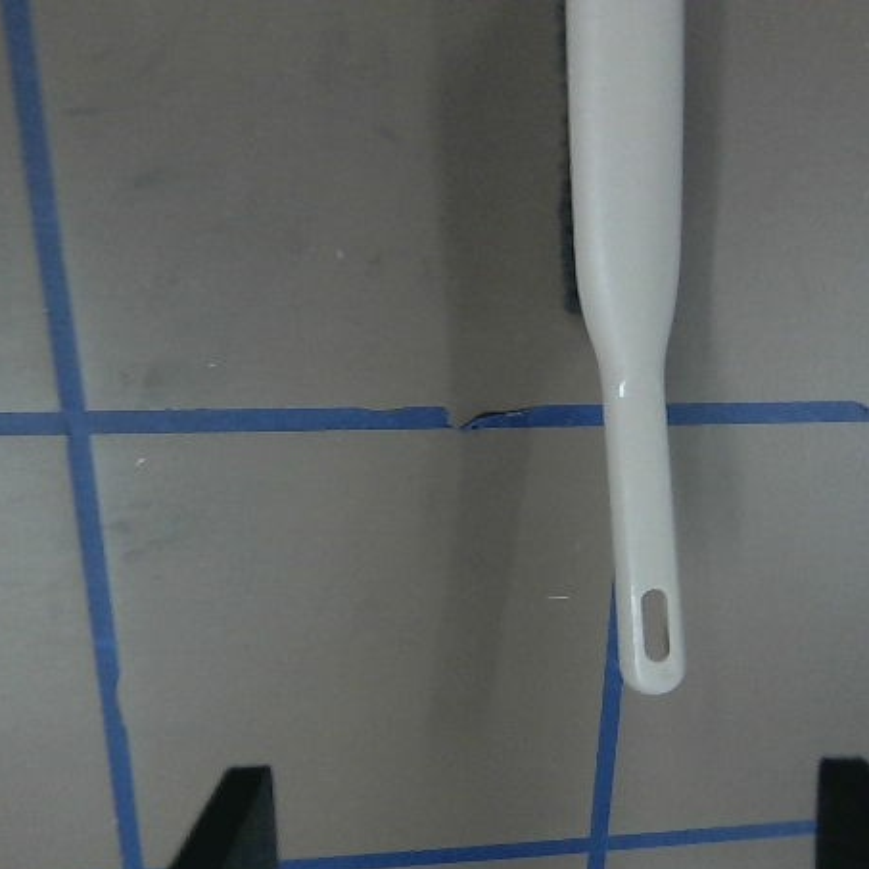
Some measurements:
If the gripper moves 80 millimeters in the direction it points, is it still short of the handle at [649, 632], or not?
a: No b: Yes
-> b
What's the sideways correction so the jaws line up with the handle at [649, 632]?
a: right: 54 millimeters b: left: 54 millimeters
-> a
